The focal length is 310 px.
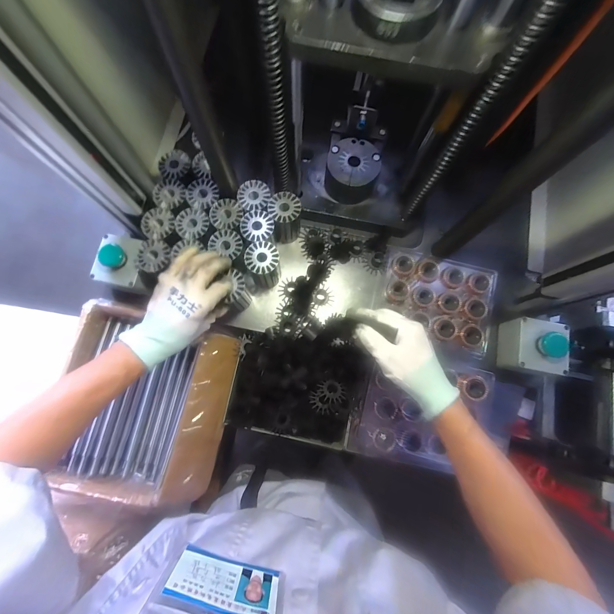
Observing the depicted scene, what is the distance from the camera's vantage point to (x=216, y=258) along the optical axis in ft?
1.43

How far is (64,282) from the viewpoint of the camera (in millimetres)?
1981

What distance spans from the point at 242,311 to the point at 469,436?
37.9cm

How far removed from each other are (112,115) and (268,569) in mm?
633

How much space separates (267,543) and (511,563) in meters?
0.25

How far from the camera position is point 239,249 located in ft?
1.59

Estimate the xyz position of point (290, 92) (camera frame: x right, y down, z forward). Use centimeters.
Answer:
(-1.9, -24.3, 35.3)

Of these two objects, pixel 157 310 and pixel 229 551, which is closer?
pixel 229 551

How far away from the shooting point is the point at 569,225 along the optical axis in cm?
52.2

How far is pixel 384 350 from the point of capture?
380 mm

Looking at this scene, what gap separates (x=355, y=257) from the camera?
1.856 feet

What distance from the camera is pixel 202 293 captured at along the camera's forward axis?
1.341ft

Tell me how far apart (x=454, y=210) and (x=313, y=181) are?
26.3 centimetres

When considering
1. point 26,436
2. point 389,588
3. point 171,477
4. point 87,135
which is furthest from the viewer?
point 171,477

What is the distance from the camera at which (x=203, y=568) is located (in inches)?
10.24

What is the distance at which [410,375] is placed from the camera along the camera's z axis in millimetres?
369

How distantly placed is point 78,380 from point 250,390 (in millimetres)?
262

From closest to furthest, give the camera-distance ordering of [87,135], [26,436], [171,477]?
[26,436]
[87,135]
[171,477]

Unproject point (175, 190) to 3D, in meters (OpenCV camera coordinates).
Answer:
(-0.217, -0.191, 0.506)

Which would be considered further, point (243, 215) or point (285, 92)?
point (243, 215)

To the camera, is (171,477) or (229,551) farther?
(171,477)

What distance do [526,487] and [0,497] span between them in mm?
487

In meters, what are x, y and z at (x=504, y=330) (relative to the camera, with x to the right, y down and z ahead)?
(0.330, 0.039, 0.526)
